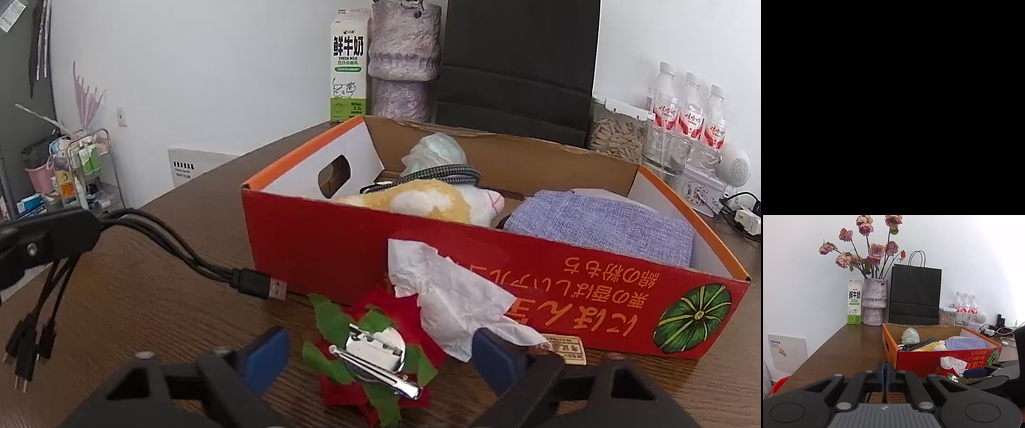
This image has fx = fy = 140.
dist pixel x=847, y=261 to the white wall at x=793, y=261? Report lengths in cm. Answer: about 54.1 centimeters
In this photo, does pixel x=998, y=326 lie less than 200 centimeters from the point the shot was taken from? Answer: yes
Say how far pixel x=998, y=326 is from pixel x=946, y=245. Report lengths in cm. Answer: about 68.4 centimeters
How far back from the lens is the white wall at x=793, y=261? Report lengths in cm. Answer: about 72.0 centimeters
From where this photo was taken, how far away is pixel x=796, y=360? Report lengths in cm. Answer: about 85.3 centimeters
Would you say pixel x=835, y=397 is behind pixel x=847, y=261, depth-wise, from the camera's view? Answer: no
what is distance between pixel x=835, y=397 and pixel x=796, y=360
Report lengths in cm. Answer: about 108.5 centimeters
